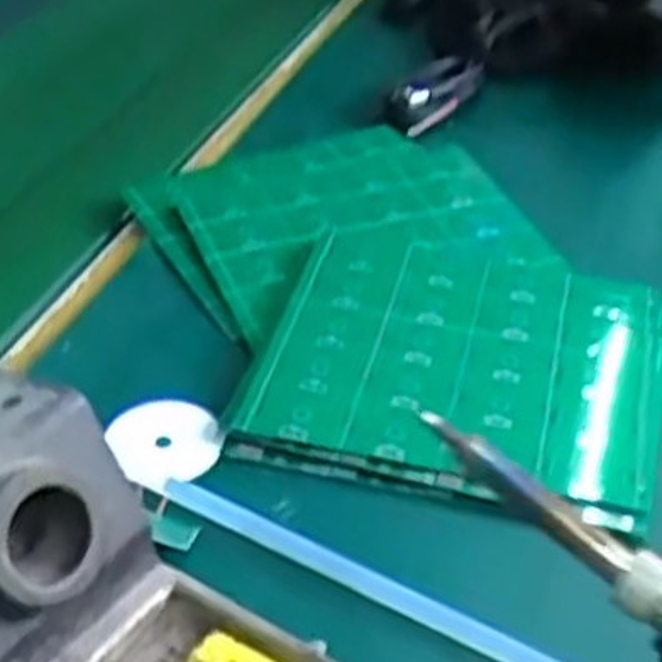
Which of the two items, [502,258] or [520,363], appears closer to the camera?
[520,363]

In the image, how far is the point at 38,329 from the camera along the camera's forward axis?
0.477 metres

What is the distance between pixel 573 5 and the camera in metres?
0.657

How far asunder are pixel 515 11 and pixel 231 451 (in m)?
0.394

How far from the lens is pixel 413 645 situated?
0.362m

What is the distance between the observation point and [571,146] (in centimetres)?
62.4

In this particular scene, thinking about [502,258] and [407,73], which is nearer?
[502,258]

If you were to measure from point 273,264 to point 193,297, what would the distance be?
3.6 cm

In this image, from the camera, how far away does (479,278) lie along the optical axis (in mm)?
488

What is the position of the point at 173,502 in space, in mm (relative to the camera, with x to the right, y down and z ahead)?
(-52, 56, 396)

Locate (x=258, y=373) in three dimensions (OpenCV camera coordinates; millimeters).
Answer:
(-27, 16, 442)

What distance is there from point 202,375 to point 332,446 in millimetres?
66

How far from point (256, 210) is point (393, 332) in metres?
0.111

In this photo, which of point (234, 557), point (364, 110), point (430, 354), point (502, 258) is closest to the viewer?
point (234, 557)

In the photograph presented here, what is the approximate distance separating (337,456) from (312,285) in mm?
91

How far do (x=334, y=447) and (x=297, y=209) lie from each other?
15.4cm

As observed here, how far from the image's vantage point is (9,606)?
12.29 inches

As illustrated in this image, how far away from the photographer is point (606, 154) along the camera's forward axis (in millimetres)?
625

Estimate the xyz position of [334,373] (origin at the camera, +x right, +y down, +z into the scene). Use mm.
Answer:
(1, 15, 432)

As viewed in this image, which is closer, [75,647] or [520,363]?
[75,647]

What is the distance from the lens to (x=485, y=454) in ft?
0.812

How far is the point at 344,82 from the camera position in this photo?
651 millimetres

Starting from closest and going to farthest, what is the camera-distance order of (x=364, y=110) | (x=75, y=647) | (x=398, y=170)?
(x=75, y=647)
(x=398, y=170)
(x=364, y=110)
